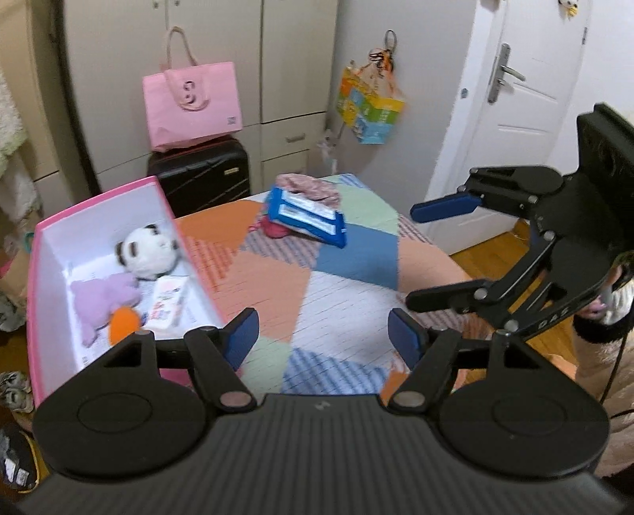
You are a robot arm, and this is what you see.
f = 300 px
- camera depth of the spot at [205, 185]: 0.903 metres
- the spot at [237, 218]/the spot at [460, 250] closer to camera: the spot at [237, 218]
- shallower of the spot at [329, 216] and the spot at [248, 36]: the spot at [329, 216]
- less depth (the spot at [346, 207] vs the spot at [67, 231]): the spot at [67, 231]
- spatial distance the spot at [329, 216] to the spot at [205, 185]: 0.601 metres
